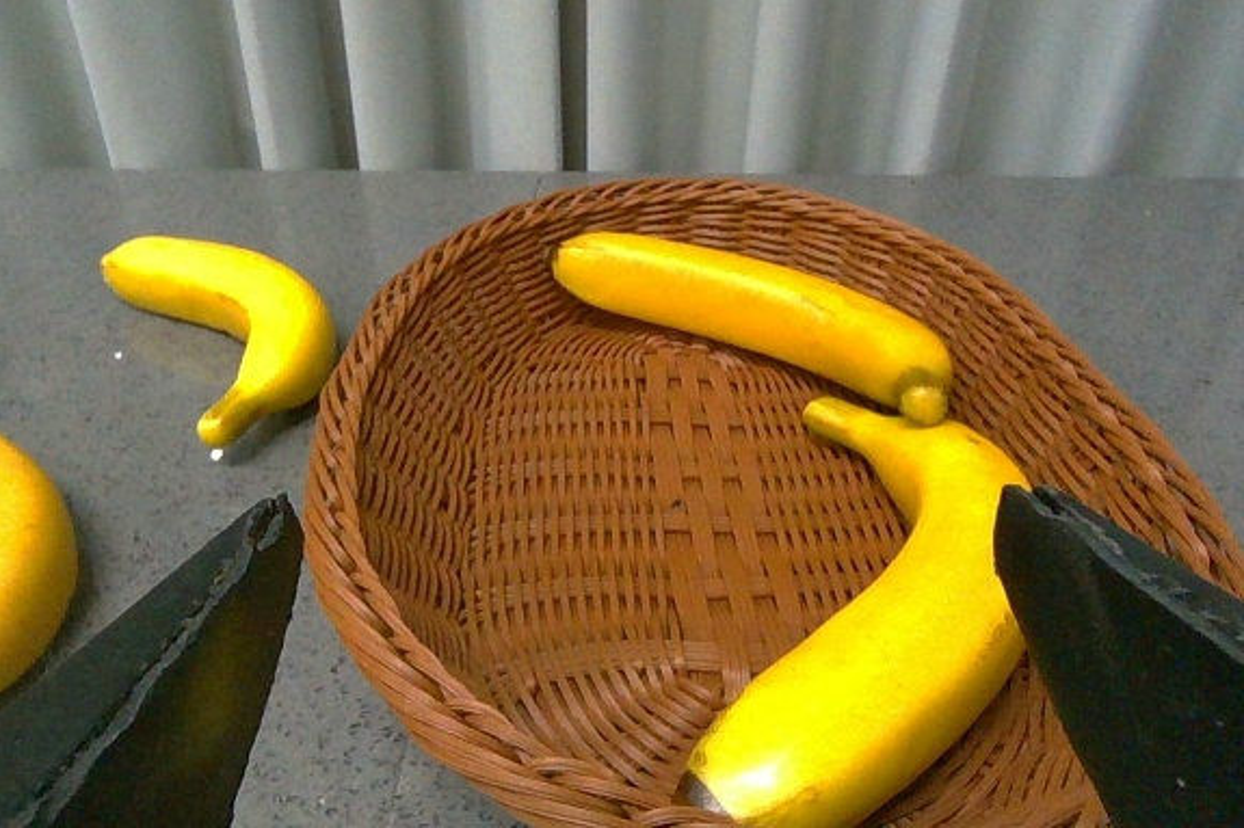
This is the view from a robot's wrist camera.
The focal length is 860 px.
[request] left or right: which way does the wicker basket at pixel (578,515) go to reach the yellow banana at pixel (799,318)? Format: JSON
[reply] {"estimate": "right"}
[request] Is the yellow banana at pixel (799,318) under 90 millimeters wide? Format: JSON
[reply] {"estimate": true}
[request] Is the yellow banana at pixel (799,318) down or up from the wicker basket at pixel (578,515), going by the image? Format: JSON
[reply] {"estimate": "up"}
